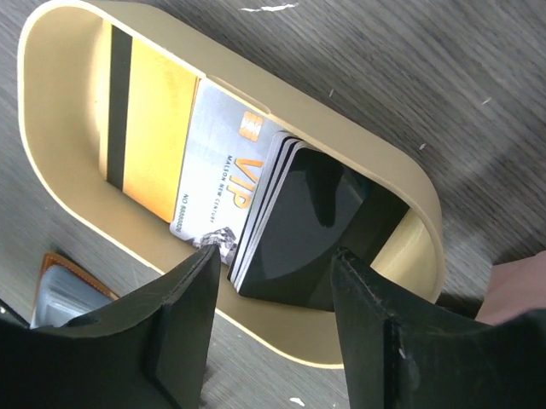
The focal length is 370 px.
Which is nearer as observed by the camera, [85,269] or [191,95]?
[191,95]

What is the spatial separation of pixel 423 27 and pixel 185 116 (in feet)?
0.314

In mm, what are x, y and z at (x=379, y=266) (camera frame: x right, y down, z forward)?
(47, 27, 162)

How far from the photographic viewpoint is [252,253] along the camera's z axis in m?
0.168

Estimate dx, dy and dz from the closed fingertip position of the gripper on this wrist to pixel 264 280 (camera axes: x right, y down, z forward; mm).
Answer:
(-4, 16, 26)

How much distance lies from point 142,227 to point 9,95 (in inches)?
5.18

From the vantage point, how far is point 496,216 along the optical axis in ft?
0.486

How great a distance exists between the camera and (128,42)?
0.150 meters

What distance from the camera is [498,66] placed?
126 mm

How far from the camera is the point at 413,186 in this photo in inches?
4.81

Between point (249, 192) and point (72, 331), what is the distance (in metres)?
0.101

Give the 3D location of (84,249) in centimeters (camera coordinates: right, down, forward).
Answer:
(-13.8, 3.3, 27.0)

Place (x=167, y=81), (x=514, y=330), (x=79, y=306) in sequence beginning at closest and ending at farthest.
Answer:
(x=514, y=330)
(x=167, y=81)
(x=79, y=306)

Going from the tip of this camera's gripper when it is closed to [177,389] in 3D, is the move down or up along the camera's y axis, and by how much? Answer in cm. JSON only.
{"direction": "down", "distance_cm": 2.5}

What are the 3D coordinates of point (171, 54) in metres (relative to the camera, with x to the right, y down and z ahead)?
(-0.034, -0.049, 0.123)

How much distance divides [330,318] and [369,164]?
0.091m

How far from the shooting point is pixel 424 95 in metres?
0.139

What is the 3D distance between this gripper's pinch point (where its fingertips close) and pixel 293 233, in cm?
1.4

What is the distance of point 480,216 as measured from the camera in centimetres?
15.1

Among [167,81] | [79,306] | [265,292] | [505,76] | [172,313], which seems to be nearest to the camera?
[172,313]

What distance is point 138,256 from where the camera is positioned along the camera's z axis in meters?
0.178

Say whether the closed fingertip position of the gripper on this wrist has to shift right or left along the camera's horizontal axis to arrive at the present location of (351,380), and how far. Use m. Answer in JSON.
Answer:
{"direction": "right", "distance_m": 0.023}

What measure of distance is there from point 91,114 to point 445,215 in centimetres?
17.1

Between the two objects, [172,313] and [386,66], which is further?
[386,66]

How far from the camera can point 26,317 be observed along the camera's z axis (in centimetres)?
36.1

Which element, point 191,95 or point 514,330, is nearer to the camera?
point 514,330

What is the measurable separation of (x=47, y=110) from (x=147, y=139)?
47 mm
